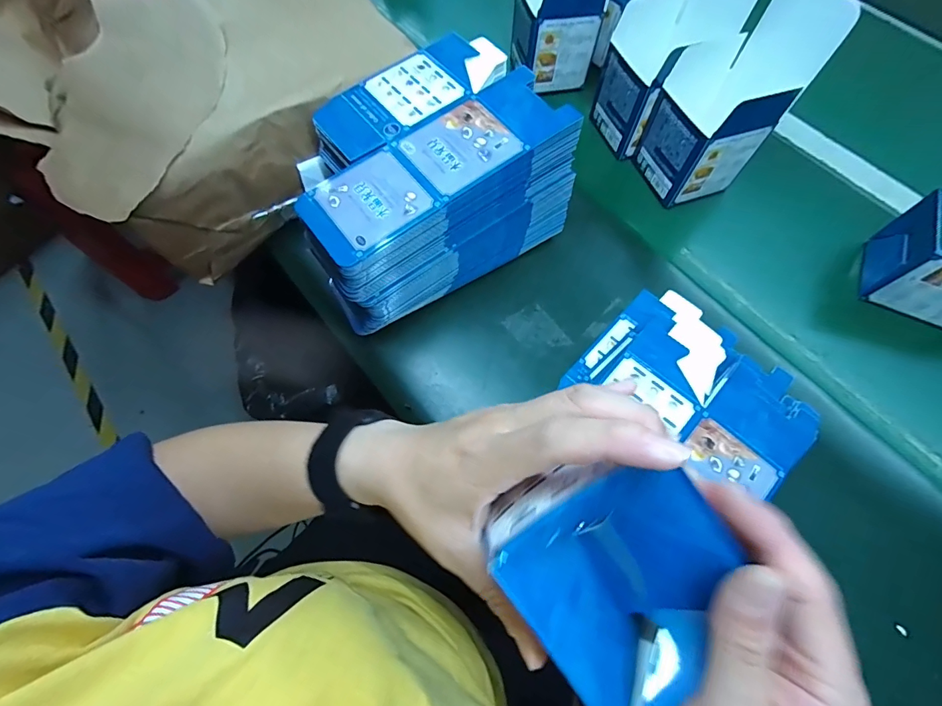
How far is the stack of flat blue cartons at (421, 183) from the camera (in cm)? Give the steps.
Endpoints: (313, 252), (579, 112)
Physical size ≈ 29.0 cm
Apparent size = √((579 - 313)² + (252 - 112)²) = 301 px
Focal length ≈ 420 px
Depth = focal length · physical size / apparent size = 420 · 29.0 / 301 = 40.5 cm
